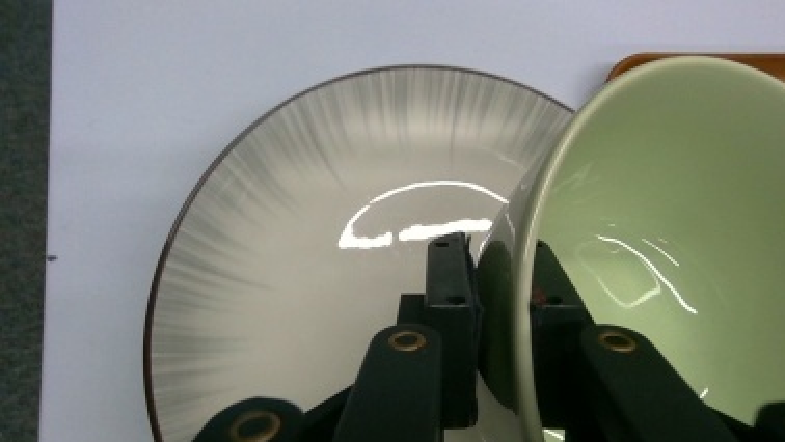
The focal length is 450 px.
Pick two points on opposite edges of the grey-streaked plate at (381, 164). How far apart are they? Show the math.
True size ≈ 14.8 cm
Opposite edges: (149, 411), (472, 73)
Size in the image = √((472 - 149)² + (411 - 73)²) = 468 px
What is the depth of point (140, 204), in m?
0.154
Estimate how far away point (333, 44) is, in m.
0.189
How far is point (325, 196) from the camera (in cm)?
16.0
